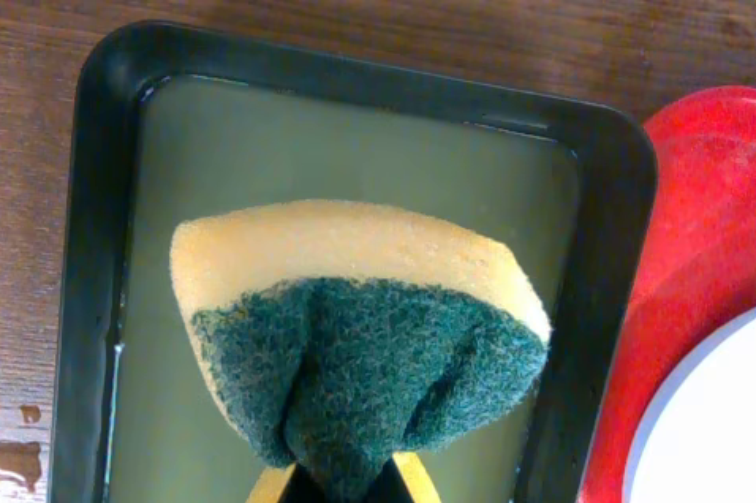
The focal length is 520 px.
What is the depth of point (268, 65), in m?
0.174
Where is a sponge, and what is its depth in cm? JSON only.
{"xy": [369, 325], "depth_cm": 6.8}
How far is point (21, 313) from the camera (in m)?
0.206
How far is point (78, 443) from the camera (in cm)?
18.8
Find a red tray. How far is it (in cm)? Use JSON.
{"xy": [752, 231], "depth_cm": 21.6}
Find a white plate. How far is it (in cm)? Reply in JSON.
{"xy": [740, 464], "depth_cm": 23.2}
